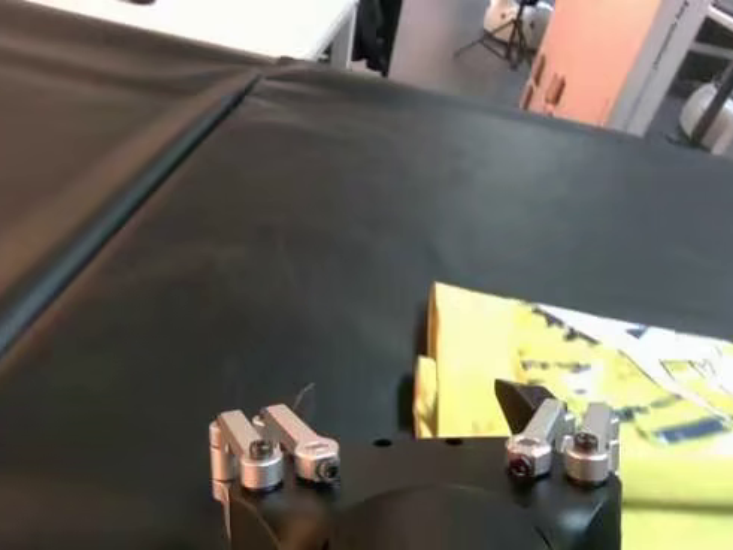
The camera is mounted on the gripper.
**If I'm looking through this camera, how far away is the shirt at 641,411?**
27.2 cm

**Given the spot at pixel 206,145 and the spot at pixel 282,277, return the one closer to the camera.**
the spot at pixel 282,277

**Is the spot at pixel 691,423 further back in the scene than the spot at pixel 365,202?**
no

